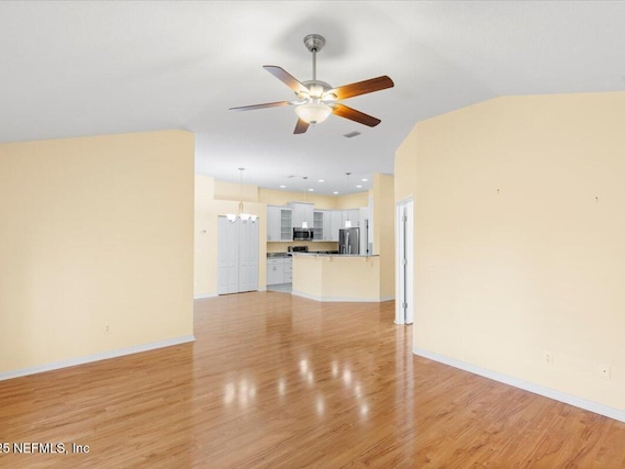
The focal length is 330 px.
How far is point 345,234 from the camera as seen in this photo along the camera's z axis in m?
10.4

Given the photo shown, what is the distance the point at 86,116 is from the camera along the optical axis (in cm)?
346

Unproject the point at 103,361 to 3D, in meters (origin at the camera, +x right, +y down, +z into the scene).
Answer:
(-2.48, 1.52, 4.04)

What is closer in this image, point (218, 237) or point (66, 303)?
point (66, 303)

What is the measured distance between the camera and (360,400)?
9.86ft

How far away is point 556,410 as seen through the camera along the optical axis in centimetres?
283

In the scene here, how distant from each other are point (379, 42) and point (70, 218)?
3.84 meters

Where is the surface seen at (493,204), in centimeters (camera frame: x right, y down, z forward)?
(192, -31, 350)

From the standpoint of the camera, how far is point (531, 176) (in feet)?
10.6

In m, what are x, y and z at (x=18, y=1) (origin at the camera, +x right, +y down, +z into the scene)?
(-1.49, -1.18, 1.73)

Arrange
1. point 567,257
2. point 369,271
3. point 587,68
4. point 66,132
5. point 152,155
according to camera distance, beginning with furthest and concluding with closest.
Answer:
1. point 369,271
2. point 152,155
3. point 66,132
4. point 567,257
5. point 587,68

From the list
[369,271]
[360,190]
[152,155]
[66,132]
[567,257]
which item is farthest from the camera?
[360,190]

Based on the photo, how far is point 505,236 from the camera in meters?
3.40

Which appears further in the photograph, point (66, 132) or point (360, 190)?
point (360, 190)

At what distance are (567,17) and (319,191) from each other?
29.0 feet

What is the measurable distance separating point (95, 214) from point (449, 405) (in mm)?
4396

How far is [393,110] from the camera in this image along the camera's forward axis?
155 inches

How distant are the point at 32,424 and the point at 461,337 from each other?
13.4 ft

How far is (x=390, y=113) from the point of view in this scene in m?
4.04

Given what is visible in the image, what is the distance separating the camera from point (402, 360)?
4.00m

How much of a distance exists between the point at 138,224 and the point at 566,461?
4.84m

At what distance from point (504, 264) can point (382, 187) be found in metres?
4.54
